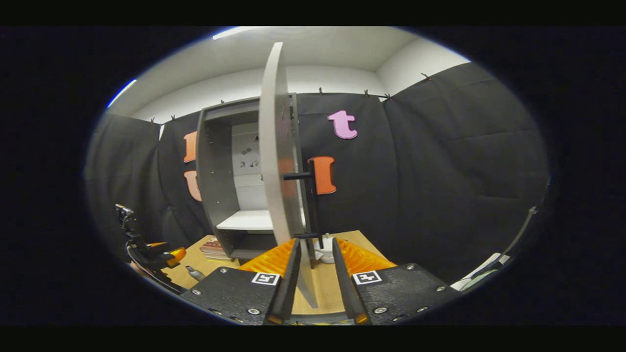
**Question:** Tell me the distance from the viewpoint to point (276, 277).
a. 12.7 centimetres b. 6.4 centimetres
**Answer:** b.

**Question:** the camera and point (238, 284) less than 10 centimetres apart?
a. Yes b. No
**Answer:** a.

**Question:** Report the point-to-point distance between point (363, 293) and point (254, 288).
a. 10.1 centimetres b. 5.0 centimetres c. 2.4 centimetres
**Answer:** b.

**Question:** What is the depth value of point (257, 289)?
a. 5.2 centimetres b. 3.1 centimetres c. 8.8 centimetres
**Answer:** a.

